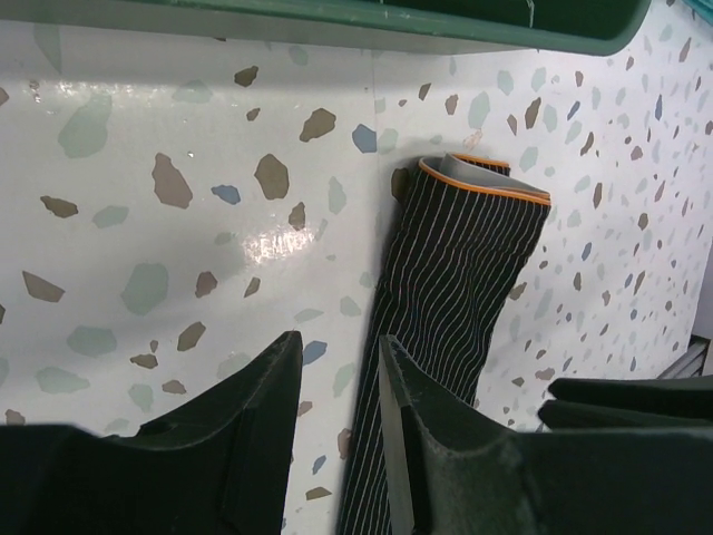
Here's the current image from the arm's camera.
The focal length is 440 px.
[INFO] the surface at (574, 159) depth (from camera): 308 millimetres
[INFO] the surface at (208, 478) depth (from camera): 56 millimetres
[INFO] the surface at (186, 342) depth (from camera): 178 millimetres
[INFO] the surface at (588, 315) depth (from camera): 385 millimetres
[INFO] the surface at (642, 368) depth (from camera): 502 millimetres
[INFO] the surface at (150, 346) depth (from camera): 170 millimetres
